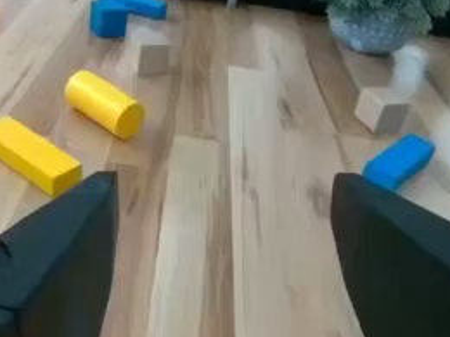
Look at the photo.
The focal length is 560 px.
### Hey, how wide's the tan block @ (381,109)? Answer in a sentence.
The tan block @ (381,109) measures 4.1 centimetres across.

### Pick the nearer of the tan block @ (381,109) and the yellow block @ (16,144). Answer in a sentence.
Between the tan block @ (381,109) and the yellow block @ (16,144), the one more in the foreground is the yellow block.

